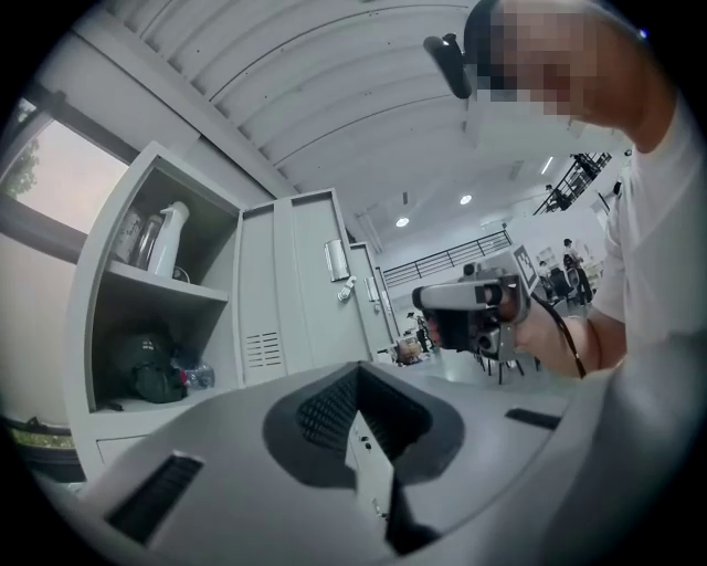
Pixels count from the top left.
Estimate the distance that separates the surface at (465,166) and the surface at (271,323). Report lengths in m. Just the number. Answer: 2.249
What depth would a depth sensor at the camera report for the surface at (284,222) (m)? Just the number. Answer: 0.359
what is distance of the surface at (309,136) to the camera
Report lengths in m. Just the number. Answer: 1.030
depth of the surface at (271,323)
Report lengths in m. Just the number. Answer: 0.288
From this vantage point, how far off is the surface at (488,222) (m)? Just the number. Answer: 5.883
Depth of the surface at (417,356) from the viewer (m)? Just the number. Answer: 4.438
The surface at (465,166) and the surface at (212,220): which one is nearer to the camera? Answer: surface at (212,220)
